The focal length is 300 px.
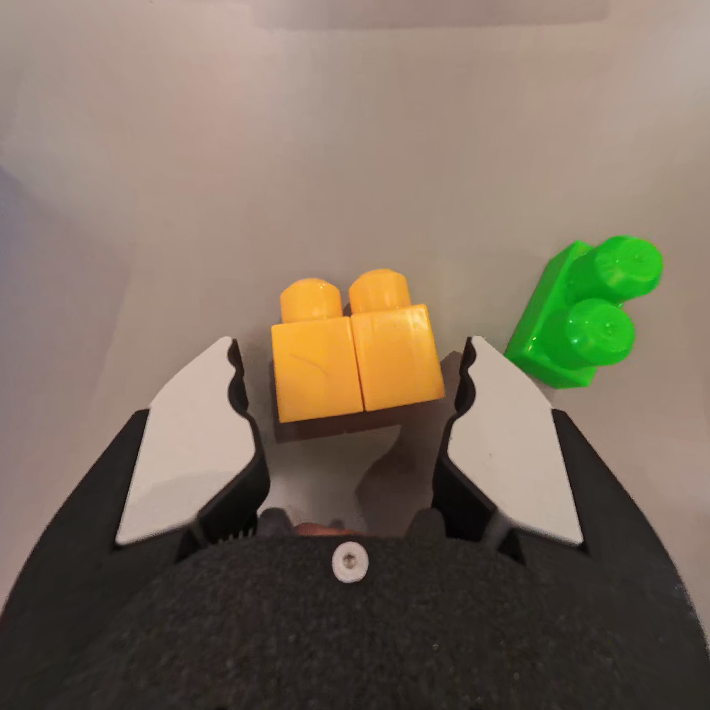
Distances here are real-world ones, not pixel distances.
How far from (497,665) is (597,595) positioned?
2.3 centimetres

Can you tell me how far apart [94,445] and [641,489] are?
0.256 metres

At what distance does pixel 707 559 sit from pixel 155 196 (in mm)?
321

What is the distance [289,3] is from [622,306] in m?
0.262

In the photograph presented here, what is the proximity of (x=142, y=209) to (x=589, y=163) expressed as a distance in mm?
247

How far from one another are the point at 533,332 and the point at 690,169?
15.4cm

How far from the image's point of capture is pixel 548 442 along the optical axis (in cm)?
7.5

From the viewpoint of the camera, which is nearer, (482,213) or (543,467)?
(543,467)

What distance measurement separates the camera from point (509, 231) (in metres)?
0.162

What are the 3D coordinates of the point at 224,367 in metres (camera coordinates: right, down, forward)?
(-0.044, 0.004, 0.101)

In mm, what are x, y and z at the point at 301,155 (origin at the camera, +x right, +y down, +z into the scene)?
(-29, -111, 165)

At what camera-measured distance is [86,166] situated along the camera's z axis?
159mm

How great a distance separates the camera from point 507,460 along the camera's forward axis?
70mm

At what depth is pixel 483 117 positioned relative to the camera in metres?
0.173

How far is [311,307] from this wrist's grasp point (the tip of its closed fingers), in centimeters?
2.9

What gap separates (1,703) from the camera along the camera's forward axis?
0.039 m

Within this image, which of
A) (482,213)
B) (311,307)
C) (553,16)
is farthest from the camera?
(553,16)

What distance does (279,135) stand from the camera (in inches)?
6.56

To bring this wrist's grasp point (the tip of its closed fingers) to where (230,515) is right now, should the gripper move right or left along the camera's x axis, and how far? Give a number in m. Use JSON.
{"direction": "left", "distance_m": 0.026}

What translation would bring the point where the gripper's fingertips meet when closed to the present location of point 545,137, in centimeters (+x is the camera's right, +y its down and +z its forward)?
(11.1, -11.6, 2.9)

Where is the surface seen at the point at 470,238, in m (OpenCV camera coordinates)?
(0.062, -0.062, 0.160)

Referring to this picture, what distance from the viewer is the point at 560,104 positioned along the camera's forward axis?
176 mm

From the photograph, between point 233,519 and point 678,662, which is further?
point 233,519

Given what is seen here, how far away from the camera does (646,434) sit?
145 mm

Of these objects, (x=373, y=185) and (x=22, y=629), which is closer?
(x=22, y=629)

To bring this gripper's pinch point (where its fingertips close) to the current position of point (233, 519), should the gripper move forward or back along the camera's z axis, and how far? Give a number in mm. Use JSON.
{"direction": "back", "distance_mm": 76}

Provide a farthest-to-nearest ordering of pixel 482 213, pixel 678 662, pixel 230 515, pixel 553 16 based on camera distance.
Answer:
pixel 553 16, pixel 482 213, pixel 230 515, pixel 678 662
